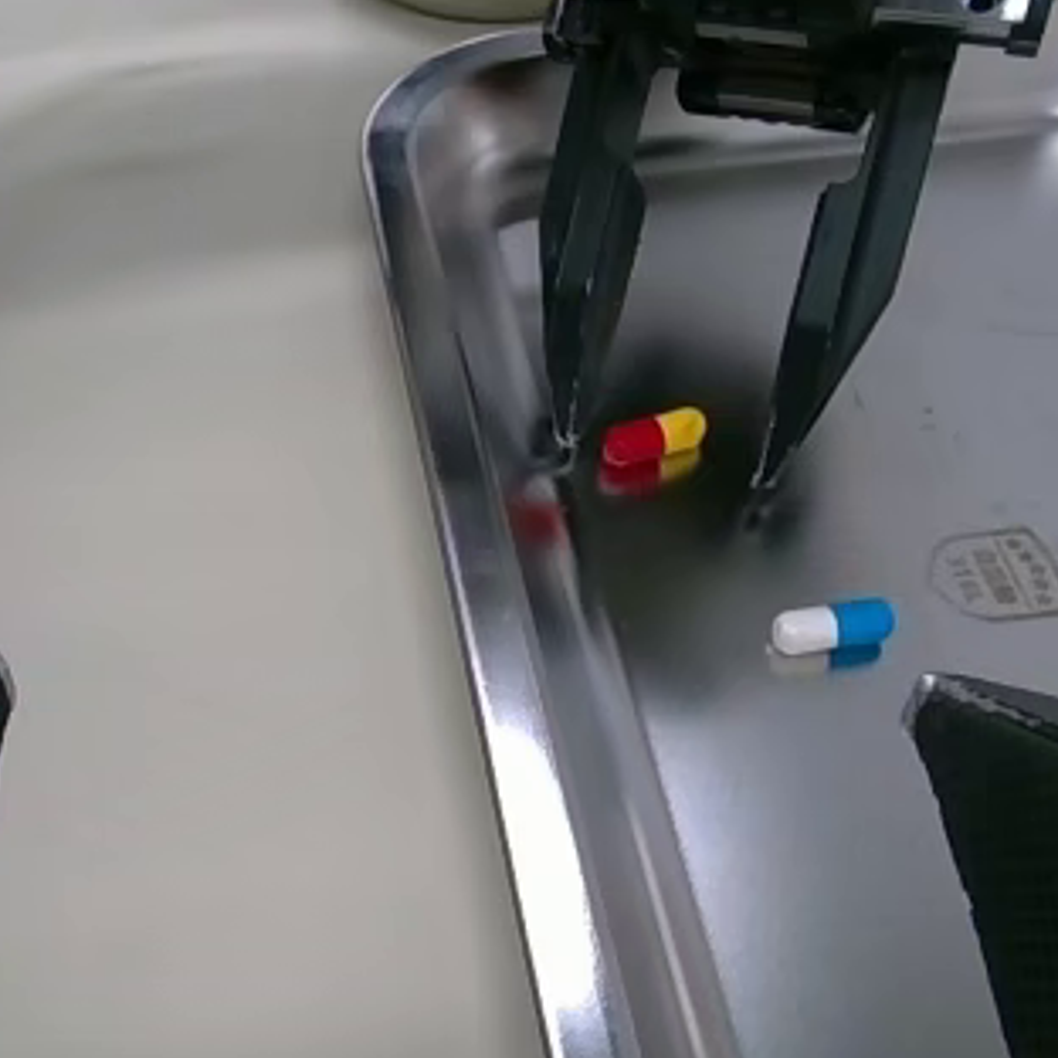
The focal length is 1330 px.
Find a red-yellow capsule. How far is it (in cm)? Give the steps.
Location: (639, 442)
Edges: (601, 451), (703, 425)
Size in the image = sqrt((703 - 601)^2 + (451 - 425)^2) = 105 px
Actual size: about 2.0 cm
Depth = focal length * actual size / size in the image = 1330 * 2.0 / 105 = 25.3 cm
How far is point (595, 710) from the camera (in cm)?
21.5
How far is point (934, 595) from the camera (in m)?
0.228
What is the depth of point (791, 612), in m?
0.220
